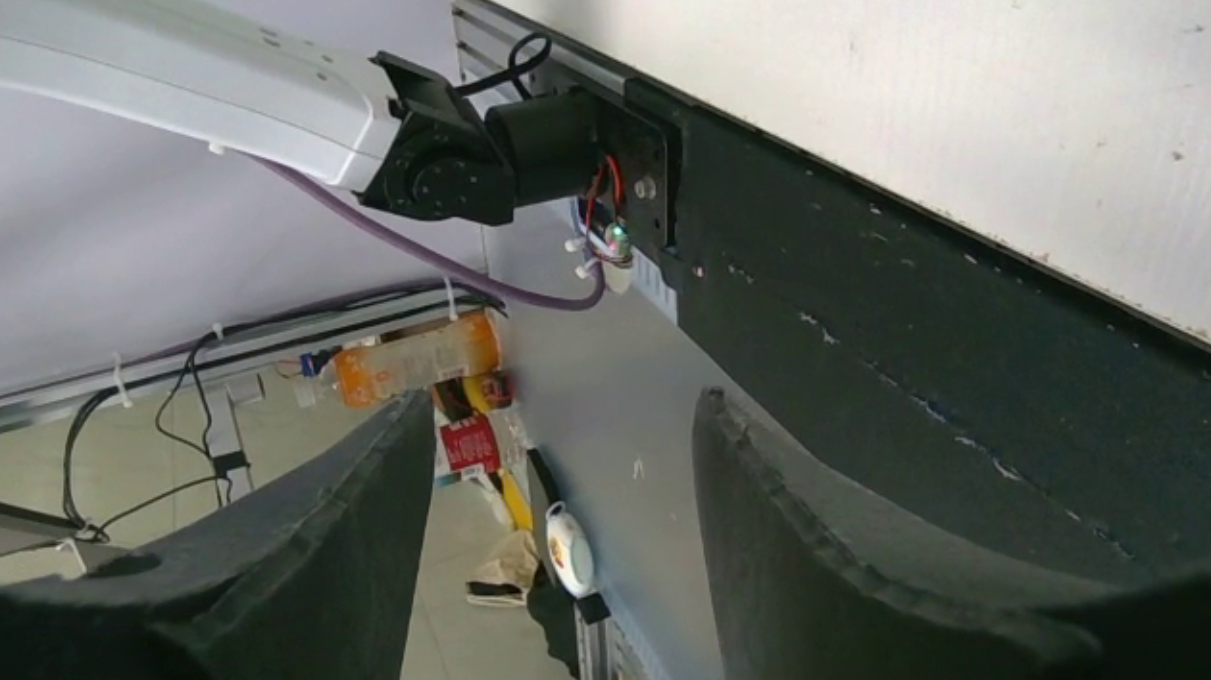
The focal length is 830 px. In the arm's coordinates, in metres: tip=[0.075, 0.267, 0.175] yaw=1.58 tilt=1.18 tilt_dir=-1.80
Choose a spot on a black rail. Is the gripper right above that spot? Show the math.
Black rail: pixel (946, 369)
Spot straight below the gripper: (1182, 214)
Error right in the image ≈ -0.046 m
Error up in the image ≈ -0.089 m
Image right, in the arm's axes = (cos(yaw), sin(yaw)) = (cos(1.58), sin(1.58)) = (-0.009, 1.000)
Image up, in the arm's axes = (-sin(yaw), cos(yaw)) = (-1.000, -0.009)
Move = error right * image right + error up * image up = -0.046 * (-0.009, 1.000) + (-0.089) * (-1.000, -0.009) = (0.089, -0.045) m
Target = tip + move = (0.075, 0.267) + (0.089, -0.045) = (0.164, 0.222) m
Distance to move = sqrt(0.089^2 + (-0.045)^2) = 0.100 m
Lined up (within 0.02 m)? 0.100 >= 0.02, so no
